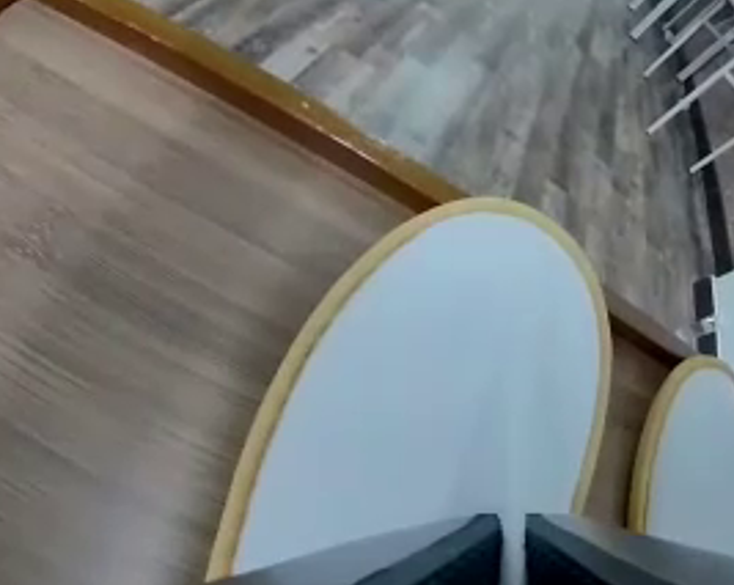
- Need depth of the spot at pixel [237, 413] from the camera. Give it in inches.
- 4.7 inches
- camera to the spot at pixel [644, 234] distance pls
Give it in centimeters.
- 133.8 centimeters
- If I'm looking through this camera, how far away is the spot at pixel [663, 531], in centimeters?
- 12.4 centimeters
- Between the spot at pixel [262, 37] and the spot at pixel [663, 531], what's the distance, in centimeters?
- 137.2 centimeters
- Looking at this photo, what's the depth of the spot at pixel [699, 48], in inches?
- 88.7 inches
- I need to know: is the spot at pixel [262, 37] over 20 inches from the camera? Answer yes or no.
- Yes
